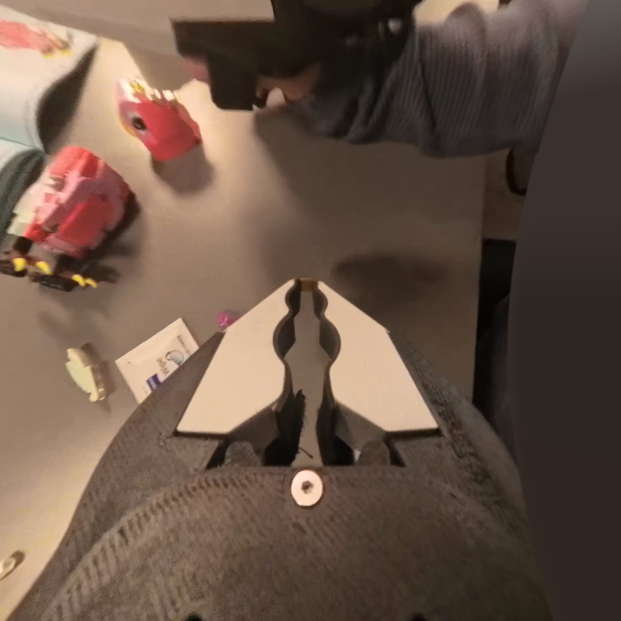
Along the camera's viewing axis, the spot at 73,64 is 0.207 m out.
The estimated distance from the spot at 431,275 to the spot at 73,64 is 0.325 m.
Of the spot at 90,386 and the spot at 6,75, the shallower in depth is the spot at 90,386.
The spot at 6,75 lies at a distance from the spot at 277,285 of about 0.258 m.
